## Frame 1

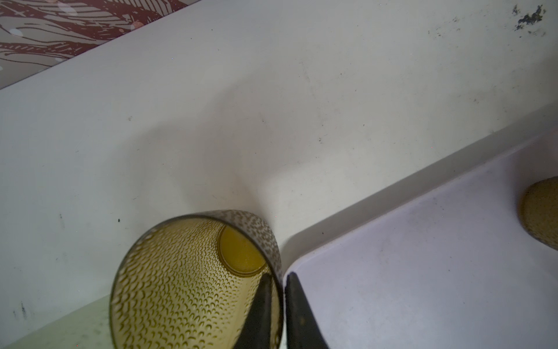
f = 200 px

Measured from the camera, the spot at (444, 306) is 0.16 meters away.
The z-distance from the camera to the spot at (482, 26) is 0.18 meters.
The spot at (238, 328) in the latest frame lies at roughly 0.11 meters from the camera.
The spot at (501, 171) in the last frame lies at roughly 0.16 meters from the camera.
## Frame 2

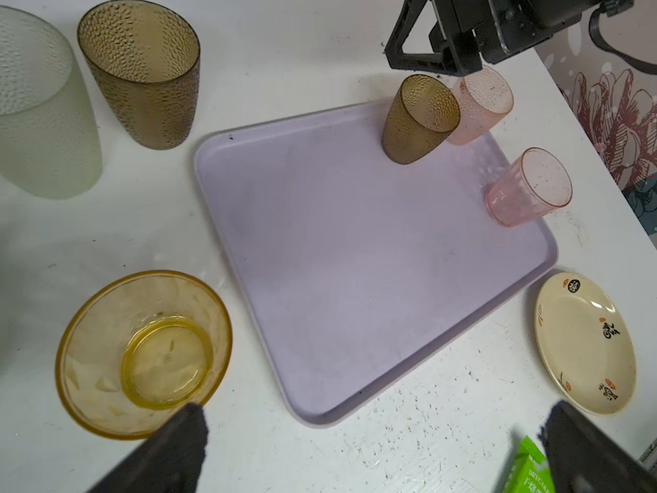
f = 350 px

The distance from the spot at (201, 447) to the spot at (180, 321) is 0.22 meters.
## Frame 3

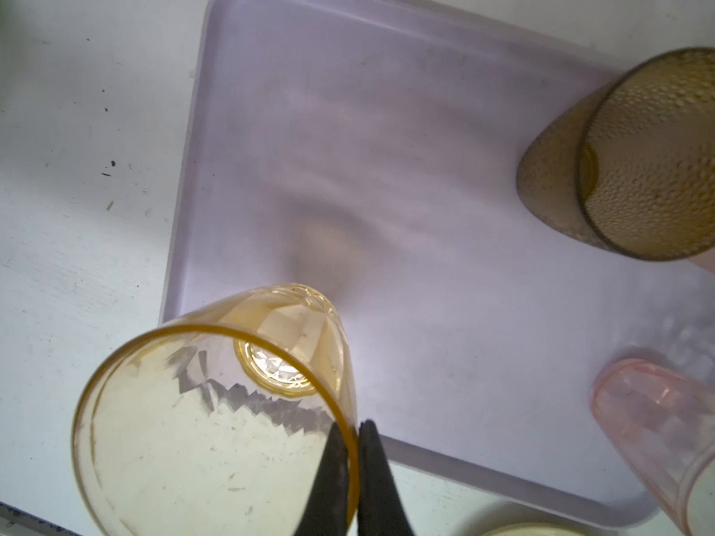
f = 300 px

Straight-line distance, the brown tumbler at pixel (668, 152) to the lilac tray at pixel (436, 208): 0.11 meters.
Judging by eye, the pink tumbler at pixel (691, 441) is 0.15 meters from the camera.
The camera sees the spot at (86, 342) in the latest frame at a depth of 0.24 meters.
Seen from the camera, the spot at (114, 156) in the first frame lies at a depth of 0.20 meters.
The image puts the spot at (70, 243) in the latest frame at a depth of 0.22 meters.
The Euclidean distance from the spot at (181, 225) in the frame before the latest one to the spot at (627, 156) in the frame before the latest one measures 0.71 meters.
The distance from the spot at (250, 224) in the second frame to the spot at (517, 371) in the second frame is 0.31 meters.
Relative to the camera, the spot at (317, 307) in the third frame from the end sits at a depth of 0.17 meters.
